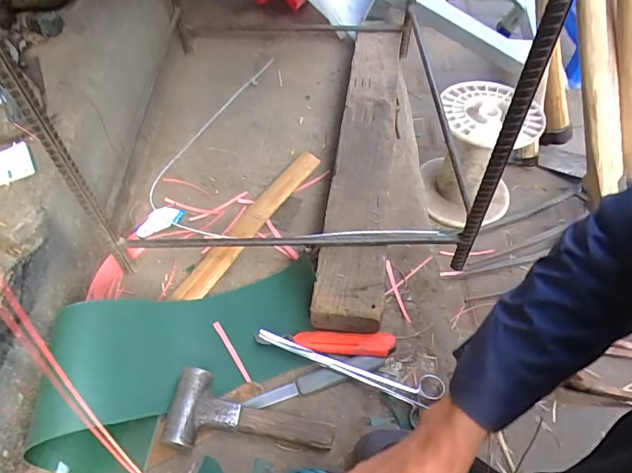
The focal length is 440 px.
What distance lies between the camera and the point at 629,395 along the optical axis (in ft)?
2.439

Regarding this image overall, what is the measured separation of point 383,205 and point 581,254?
0.364 metres

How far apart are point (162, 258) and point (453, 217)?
0.617m

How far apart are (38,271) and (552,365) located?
1.823ft

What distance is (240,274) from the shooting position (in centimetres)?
67.4

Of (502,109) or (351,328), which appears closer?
(351,328)

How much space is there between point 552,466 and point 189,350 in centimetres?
60.8

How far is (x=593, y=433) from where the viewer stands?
72.4cm

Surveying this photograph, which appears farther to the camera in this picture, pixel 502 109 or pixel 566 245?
pixel 502 109

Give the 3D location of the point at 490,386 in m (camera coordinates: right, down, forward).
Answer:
(0.135, 0.117, 0.342)

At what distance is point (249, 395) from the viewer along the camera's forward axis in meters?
0.565

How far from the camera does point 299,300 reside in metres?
0.643

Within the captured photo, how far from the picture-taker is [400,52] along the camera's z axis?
100.3cm

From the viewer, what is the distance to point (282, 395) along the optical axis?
56.6cm

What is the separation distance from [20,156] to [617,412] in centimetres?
99.5

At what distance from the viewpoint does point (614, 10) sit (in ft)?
2.076

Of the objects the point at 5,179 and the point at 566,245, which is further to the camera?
the point at 5,179

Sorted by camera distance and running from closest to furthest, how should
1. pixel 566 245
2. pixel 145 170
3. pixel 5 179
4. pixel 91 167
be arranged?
pixel 566 245
pixel 5 179
pixel 91 167
pixel 145 170

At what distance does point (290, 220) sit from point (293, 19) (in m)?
0.689

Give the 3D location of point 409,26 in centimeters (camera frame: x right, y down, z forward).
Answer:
(20.4, -46.1, 96.2)

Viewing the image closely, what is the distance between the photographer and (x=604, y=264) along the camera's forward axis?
0.322 metres

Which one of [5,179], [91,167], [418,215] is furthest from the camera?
[418,215]

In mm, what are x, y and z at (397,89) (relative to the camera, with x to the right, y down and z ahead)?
(168, -304, 908)
